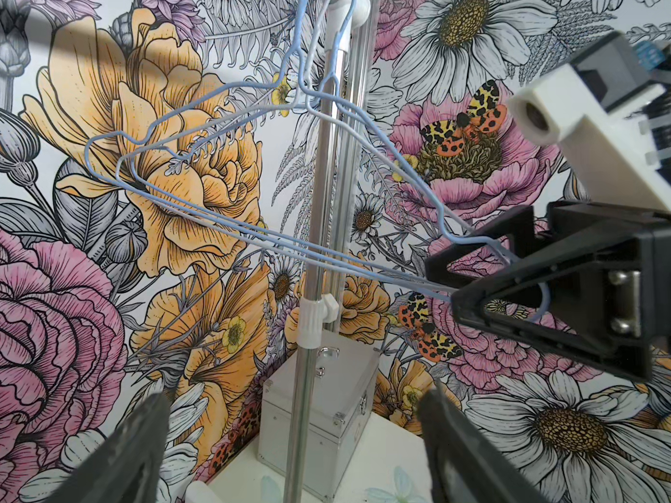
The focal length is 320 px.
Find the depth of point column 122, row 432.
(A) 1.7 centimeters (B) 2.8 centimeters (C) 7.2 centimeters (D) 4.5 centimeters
(C) 7.2 centimeters
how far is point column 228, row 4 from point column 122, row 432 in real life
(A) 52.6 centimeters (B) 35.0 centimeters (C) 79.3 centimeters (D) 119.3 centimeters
(A) 52.6 centimeters
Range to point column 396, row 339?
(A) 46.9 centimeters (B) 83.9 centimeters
(B) 83.9 centimeters
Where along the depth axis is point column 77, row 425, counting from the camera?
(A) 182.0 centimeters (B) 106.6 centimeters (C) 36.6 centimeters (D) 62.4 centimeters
(C) 36.6 centimeters
